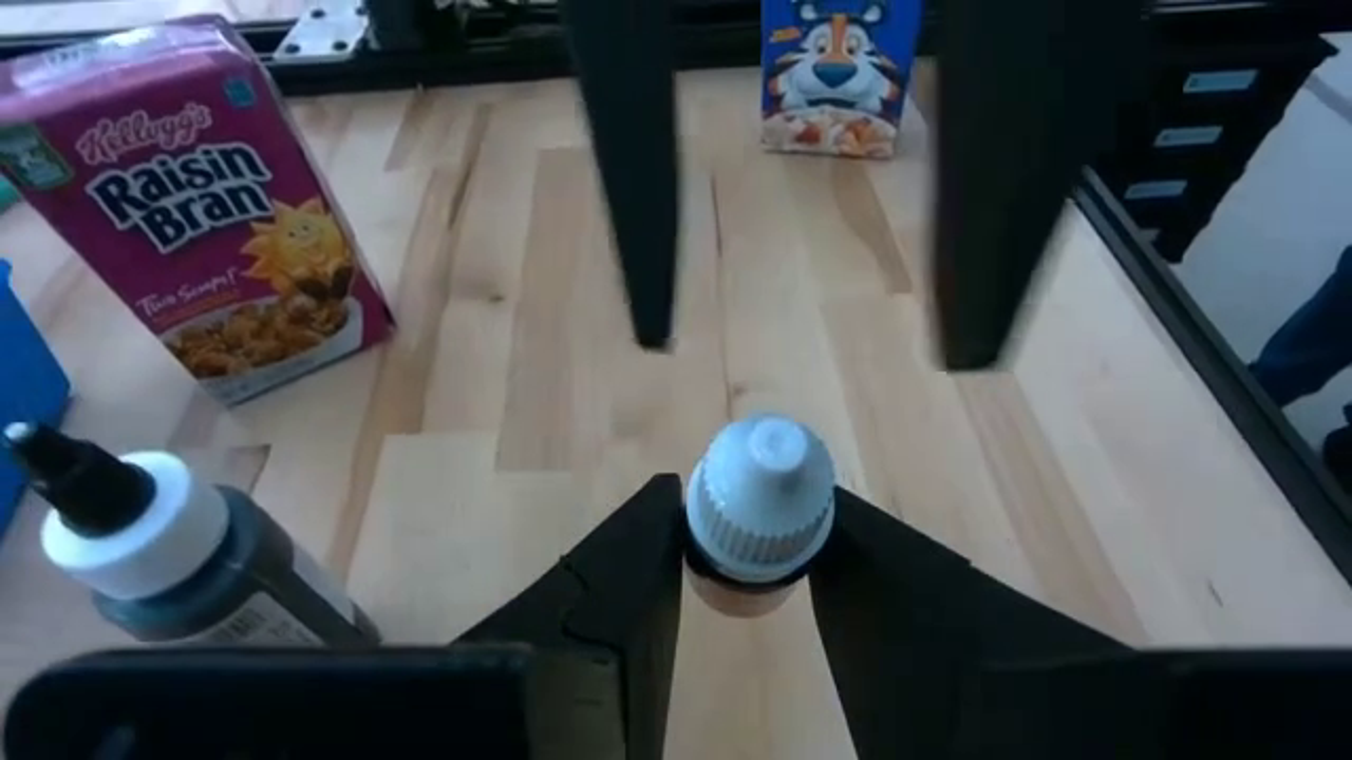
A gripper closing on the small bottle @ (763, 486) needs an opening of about 2 cm.
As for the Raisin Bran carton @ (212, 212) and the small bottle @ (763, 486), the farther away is the Raisin Bran carton.
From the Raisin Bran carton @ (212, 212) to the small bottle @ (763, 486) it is 23 cm.
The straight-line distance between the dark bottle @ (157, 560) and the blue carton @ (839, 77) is 33 cm.
